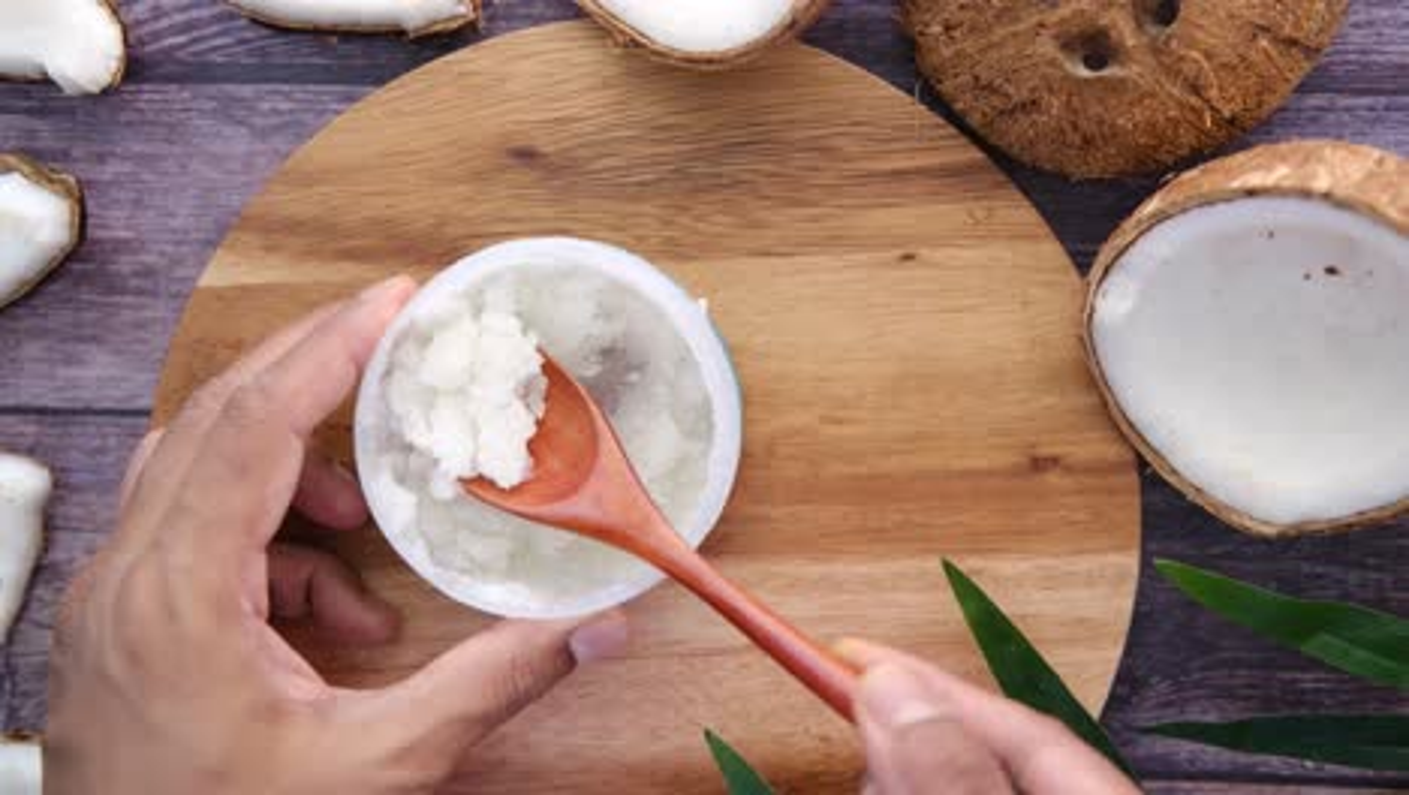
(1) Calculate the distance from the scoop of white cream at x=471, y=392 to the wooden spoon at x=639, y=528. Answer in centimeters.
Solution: about 5.5 cm
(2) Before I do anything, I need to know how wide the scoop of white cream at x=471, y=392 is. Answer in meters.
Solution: about 0.040 m
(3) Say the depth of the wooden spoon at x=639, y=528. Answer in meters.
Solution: about 0.668 m
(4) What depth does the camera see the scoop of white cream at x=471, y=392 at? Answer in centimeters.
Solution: about 67.4 cm
